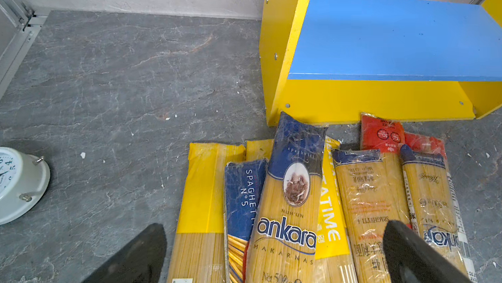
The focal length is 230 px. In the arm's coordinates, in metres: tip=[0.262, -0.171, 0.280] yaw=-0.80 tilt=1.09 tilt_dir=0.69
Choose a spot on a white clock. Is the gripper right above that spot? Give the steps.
White clock: pixel (15, 190)
Where the gripper would land: (246, 265)
Gap right in the picture ≈ -0.290 m
Gap up in the picture ≈ 0.076 m
Picture right, in the arm's axes = (cos(yaw), sin(yaw)) = (cos(-0.80), sin(-0.80)) = (0.697, -0.717)
Picture up, in the arm's axes = (-sin(yaw), cos(yaw)) = (0.717, 0.697)
Move = gap right × picture right + gap up × picture up = -0.290 × (0.697, -0.717) + 0.076 × (0.717, 0.697) = (-0.148, 0.261) m
New position = tip + move = (0.262, -0.171) + (-0.148, 0.261) = (0.114, 0.090) m
Length of the move = √((-0.148)² + 0.261²) = 0.300 m
Lined up (within 0.02 m)? 0.300 ≥ 0.02, so no
